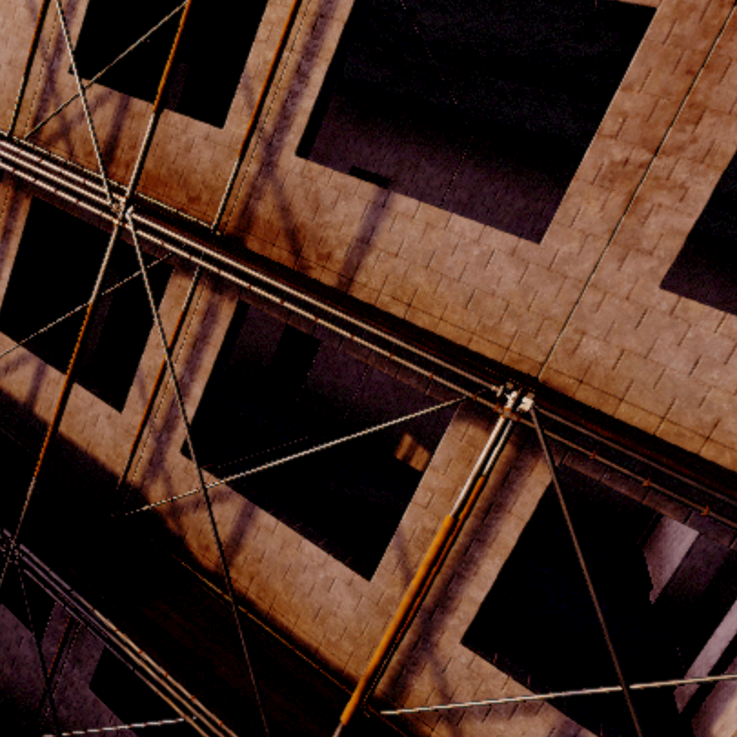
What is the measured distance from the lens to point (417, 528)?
21.0 feet

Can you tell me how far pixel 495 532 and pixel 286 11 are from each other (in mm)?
6228

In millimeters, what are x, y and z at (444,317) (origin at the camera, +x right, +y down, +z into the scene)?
(753, -529, 6222)

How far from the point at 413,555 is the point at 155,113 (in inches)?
205

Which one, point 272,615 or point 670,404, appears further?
point 272,615

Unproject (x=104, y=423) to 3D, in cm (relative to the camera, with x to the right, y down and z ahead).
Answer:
(-375, 78, 781)

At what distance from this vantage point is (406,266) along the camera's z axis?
6331mm

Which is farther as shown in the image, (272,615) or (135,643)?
(272,615)

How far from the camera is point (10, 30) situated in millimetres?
8164

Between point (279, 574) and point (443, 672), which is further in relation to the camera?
point (279, 574)

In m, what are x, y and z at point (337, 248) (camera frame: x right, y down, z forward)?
(-0.38, -1.35, 6.58)

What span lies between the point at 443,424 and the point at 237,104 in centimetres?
939

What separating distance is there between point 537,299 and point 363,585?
361 centimetres

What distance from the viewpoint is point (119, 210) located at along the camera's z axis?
5.36 m

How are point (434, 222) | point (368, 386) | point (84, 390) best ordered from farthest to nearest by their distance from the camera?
point (368, 386), point (84, 390), point (434, 222)

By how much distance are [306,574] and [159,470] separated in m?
2.42

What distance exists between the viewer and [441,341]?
5241mm

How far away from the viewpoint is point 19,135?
8.18 m

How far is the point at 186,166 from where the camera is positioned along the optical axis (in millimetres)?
7206

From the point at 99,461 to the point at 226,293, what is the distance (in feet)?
10.4

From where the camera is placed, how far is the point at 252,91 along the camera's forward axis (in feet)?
22.5

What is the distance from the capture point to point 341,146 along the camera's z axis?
15.0 m

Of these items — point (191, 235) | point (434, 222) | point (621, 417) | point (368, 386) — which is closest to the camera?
point (191, 235)
